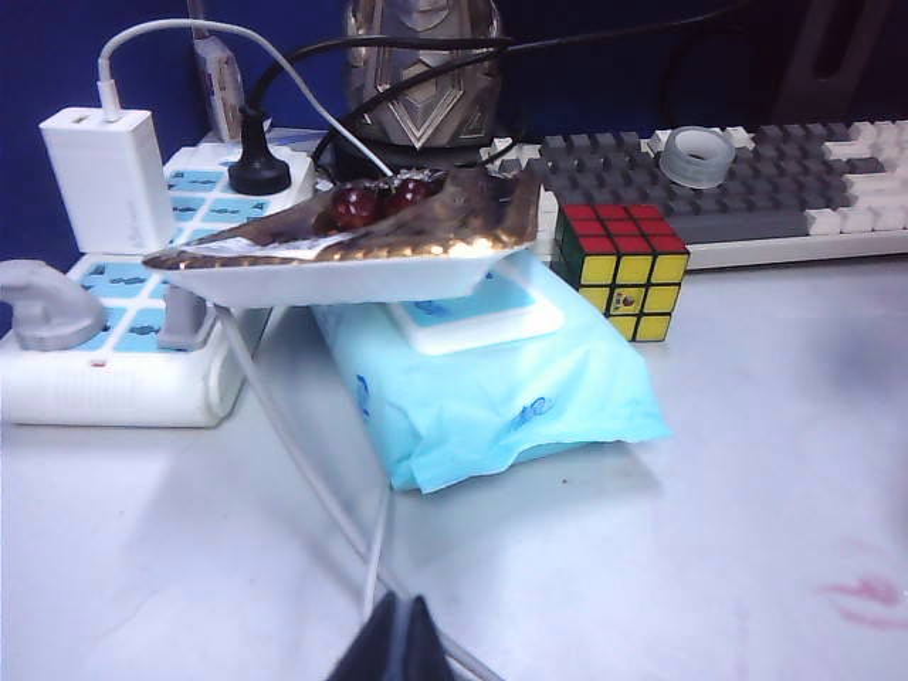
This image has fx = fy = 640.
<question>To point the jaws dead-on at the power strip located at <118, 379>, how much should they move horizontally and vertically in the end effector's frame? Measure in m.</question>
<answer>Left: 0.137 meters; down: 0.065 meters</answer>
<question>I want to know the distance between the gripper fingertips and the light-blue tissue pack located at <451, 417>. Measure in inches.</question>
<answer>Approximately 5.9 inches</answer>
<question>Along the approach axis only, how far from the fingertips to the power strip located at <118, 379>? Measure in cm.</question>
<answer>Approximately 16.3 centimeters</answer>
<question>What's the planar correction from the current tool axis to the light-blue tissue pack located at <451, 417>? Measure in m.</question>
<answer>Right: 0.003 meters; down: 0.065 meters</answer>
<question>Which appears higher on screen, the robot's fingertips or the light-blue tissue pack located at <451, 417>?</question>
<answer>The light-blue tissue pack located at <451, 417></answer>
